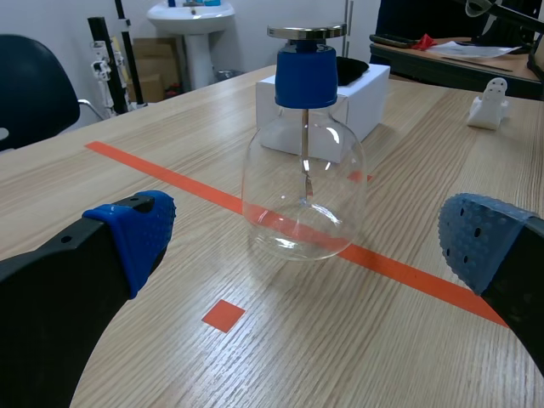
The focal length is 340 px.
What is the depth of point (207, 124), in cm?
47.0
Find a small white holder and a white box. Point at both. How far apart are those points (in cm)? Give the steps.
Small white holder: at (490, 108), depth ≈ 43.4 cm
White box: at (359, 105), depth ≈ 36.6 cm
Gap in the image plane ≈ 19.0 cm
Depth gap = 43.4 − 36.6 = 6.8 cm
Distance = √(gap in the image plane² + depth gap²) = √(19.0² + 6.8²) = 20.2 cm
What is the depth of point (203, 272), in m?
0.24
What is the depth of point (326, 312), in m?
0.21
